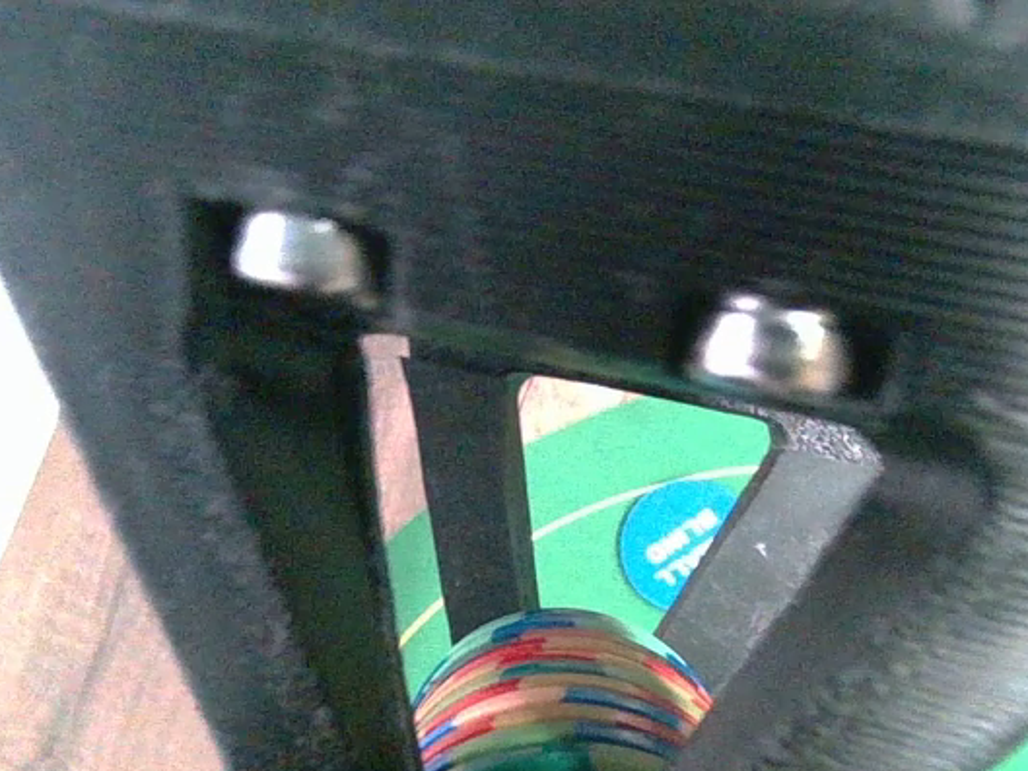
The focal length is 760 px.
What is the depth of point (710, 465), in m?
0.282
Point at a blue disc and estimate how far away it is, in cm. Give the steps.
Location: (671, 525)
Endpoints: (632, 587), (698, 482)
Span in pixels = √((698 − 632)² + (587 − 482)²) = 124 px
Real span ≈ 4.5 cm
Distance = focal length × real span / span in pixels = 760 × 4.5 / 124 = 27.6 cm
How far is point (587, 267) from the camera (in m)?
0.031
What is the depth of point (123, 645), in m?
0.347
